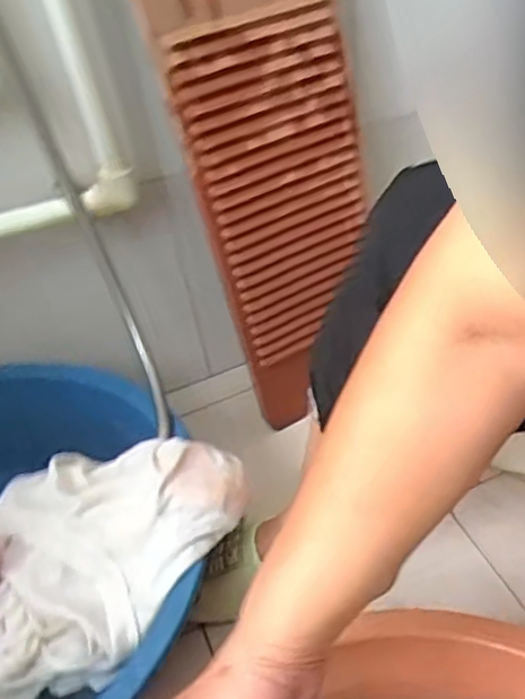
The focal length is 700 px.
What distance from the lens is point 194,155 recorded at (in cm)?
71.7

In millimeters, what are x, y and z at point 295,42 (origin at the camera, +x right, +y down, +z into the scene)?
(37, -302, 710)

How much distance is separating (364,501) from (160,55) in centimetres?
48.6

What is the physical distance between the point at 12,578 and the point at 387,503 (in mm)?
411

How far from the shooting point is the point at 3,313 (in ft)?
2.67

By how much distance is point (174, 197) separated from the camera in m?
0.83

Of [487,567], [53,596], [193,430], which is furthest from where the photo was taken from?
[193,430]

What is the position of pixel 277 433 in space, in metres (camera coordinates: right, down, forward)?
(0.024, 0.114, 0.927)

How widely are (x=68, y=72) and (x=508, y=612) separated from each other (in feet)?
2.35

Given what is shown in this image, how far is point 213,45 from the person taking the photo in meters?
0.68

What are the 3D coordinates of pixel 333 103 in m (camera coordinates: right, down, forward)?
(0.080, -0.259, 0.752)

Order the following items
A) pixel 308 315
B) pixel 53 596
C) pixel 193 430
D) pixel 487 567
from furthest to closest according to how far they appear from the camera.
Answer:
pixel 193 430 → pixel 308 315 → pixel 487 567 → pixel 53 596

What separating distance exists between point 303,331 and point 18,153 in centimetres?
35.6

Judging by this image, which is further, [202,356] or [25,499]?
[202,356]

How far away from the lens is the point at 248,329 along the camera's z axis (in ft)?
2.71

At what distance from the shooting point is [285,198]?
2.537 ft

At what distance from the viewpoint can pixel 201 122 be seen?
2.306ft

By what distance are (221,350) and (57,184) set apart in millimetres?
325

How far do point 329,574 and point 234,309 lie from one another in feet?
1.61

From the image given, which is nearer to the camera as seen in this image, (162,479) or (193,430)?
(162,479)

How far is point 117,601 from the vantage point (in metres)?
0.61

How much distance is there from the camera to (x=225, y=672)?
36.5 cm
